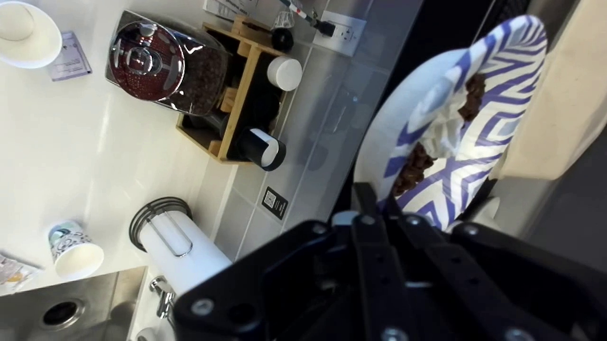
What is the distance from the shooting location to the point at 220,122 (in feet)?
2.465

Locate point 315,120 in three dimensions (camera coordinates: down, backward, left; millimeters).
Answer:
(-112, -748, -20)

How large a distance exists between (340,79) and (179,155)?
18.05 inches

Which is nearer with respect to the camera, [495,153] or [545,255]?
[545,255]

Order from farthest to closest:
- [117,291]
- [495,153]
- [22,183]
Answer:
[117,291] → [22,183] → [495,153]

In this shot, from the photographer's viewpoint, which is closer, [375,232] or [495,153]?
[375,232]

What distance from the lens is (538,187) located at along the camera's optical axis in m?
0.476

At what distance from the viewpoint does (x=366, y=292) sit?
0.274 feet

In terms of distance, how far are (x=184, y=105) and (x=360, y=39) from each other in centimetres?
35.9

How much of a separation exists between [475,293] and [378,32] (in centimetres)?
64.9

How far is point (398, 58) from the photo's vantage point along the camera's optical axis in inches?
24.17

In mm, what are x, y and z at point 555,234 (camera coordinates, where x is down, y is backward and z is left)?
(84, -467, -335)

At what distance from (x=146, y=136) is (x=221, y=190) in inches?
9.26

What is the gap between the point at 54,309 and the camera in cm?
104.9

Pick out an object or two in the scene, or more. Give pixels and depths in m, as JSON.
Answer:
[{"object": "table", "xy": [133, 157], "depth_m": 0.805}]

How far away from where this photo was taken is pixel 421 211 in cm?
23.1

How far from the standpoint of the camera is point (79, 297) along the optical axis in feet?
3.568

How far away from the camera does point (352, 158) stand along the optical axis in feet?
2.280
